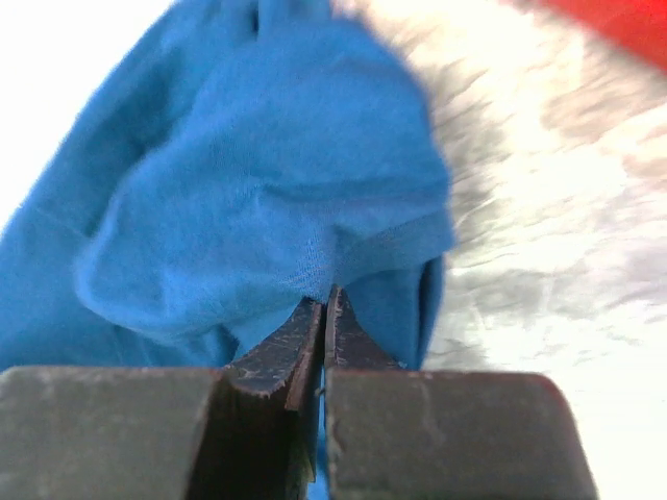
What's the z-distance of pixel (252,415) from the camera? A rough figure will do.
About 5 centimeters from the camera.
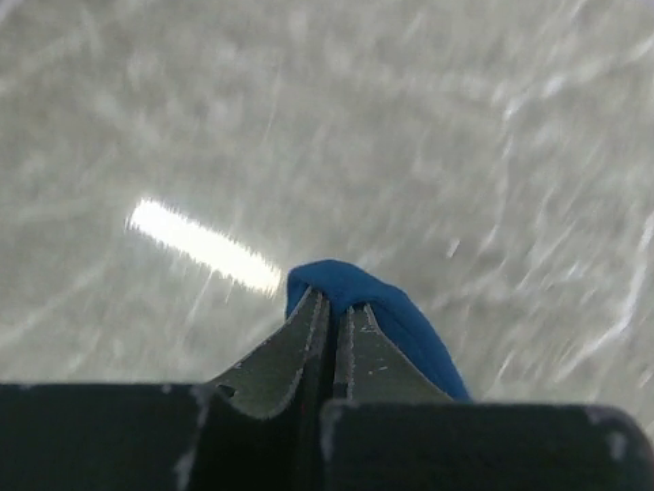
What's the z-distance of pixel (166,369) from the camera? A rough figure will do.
About 33 centimeters from the camera.
